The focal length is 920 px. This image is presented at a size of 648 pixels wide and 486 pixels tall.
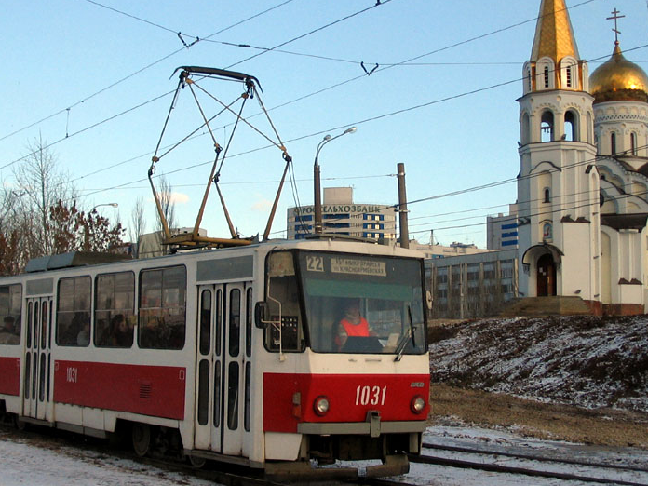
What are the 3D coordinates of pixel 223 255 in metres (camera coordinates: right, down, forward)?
(-1.27, 0.16, 11.63)

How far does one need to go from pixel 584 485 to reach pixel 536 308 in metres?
44.0

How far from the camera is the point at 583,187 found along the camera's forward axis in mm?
56749

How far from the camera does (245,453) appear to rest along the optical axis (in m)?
11.0

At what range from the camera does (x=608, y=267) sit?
195 ft

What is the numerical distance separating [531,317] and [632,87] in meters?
29.3

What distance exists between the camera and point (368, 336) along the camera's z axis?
11190mm

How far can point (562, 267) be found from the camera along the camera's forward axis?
55454mm

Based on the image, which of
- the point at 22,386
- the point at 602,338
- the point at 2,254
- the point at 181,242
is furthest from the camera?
the point at 2,254

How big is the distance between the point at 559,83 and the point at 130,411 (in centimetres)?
4712

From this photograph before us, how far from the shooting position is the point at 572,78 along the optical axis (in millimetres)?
55898

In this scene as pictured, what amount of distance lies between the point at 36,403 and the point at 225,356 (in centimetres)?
637

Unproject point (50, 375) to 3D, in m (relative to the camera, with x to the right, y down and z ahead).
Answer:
(-4.74, 2.30, 15.78)

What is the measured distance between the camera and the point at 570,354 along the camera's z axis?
31.8 metres

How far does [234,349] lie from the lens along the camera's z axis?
11.3 m

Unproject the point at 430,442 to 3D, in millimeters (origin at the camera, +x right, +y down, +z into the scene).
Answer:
(1865, 3502, 16214)

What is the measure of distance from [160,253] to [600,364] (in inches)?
730

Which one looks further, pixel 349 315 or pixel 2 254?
pixel 2 254

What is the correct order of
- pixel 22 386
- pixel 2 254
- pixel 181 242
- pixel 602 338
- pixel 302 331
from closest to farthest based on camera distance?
pixel 302 331 < pixel 181 242 < pixel 22 386 < pixel 602 338 < pixel 2 254

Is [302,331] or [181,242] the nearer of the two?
[302,331]

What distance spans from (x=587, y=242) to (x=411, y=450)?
155 ft

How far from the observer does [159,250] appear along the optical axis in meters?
15.7
